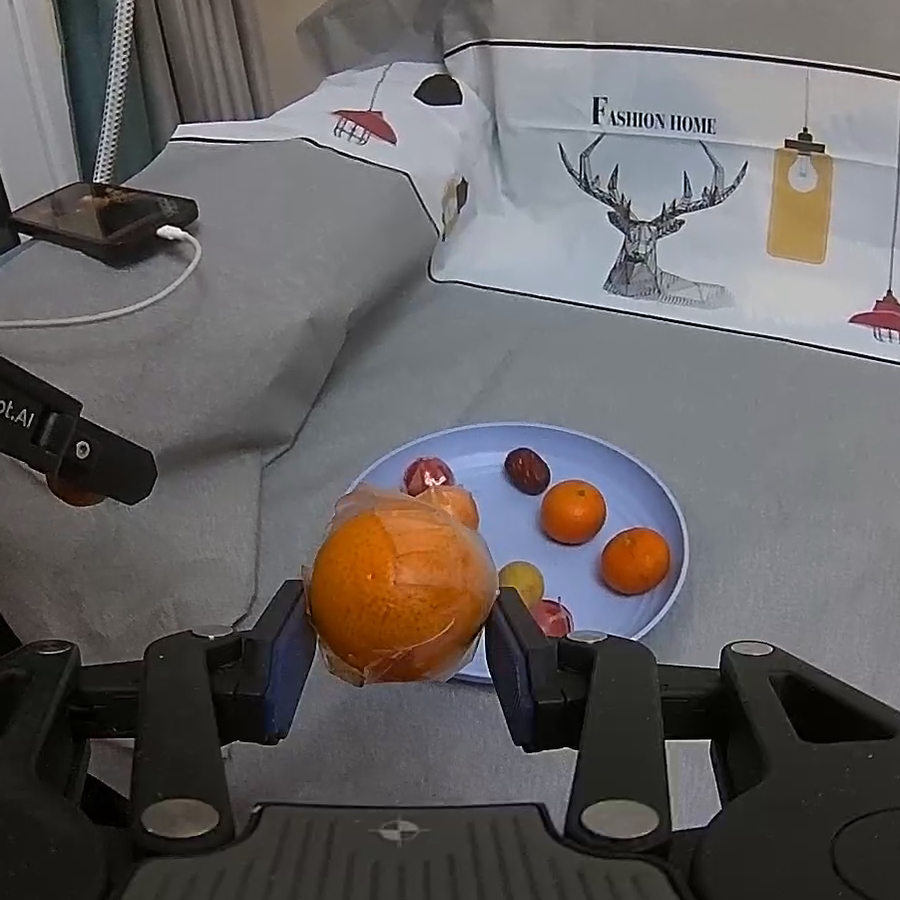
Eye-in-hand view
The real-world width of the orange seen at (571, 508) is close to 1.5 inches.
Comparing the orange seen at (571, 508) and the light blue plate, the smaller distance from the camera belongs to the orange.
